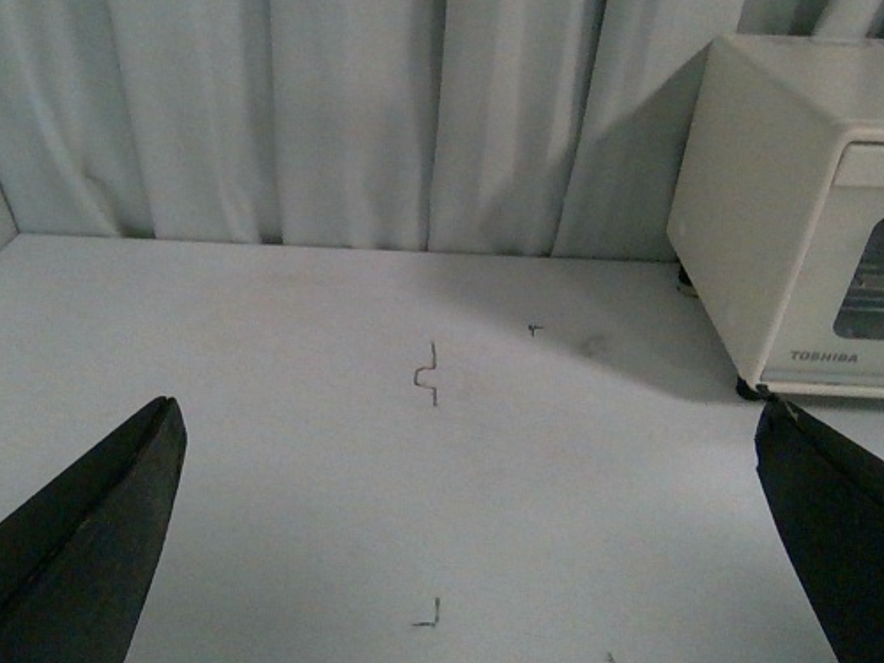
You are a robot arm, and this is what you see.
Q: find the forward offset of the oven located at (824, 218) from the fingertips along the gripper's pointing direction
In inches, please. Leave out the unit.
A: 10
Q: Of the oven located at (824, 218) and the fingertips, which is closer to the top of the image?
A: The oven located at (824, 218)
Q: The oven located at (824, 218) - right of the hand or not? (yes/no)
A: Yes
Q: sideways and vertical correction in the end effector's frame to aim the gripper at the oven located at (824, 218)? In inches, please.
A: 9 right, then 4 down
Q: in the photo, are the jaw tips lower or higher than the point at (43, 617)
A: Higher
